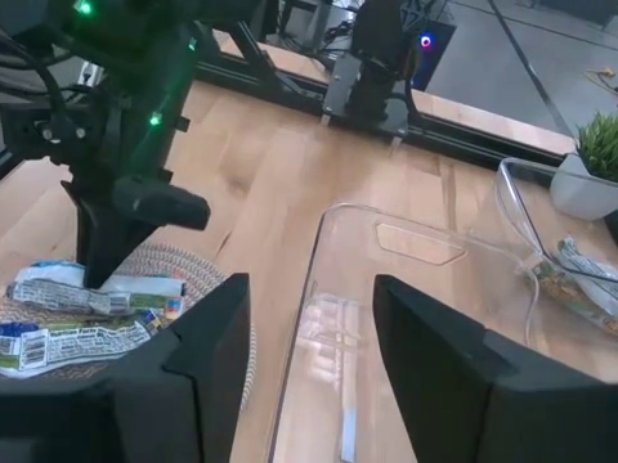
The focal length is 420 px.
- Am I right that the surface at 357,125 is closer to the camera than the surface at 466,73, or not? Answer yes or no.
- yes
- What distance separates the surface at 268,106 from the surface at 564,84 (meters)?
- 3.708 m
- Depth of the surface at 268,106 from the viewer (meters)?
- 0.607 m
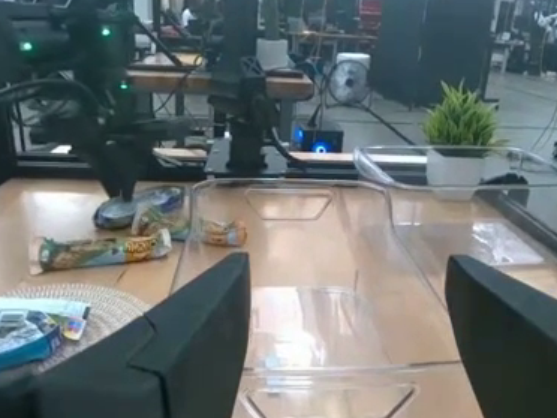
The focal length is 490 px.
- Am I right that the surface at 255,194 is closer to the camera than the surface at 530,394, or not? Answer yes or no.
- no
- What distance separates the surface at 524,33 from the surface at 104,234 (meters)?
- 4.991 m
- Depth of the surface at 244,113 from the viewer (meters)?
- 0.695 m
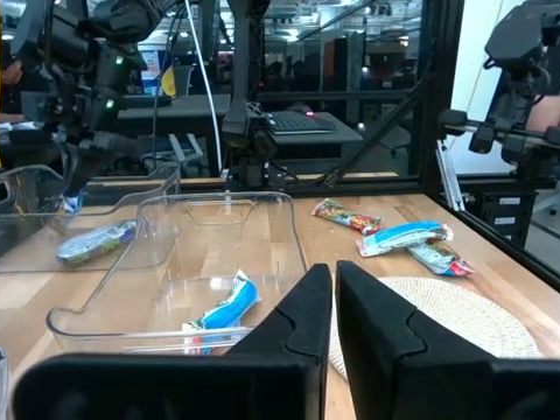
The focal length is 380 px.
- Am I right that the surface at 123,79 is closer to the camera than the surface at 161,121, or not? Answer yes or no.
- yes
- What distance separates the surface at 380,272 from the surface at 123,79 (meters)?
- 0.428 m
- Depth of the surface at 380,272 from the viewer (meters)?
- 0.479 m
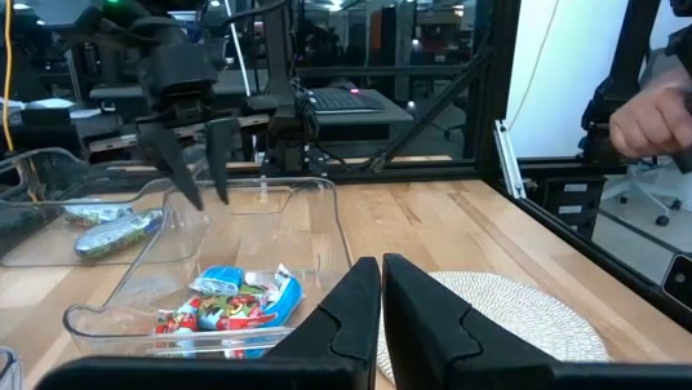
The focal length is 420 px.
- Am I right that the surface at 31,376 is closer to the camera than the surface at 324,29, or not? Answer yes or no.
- yes
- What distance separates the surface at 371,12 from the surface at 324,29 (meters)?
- 0.338 m
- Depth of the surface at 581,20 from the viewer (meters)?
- 2.269 m
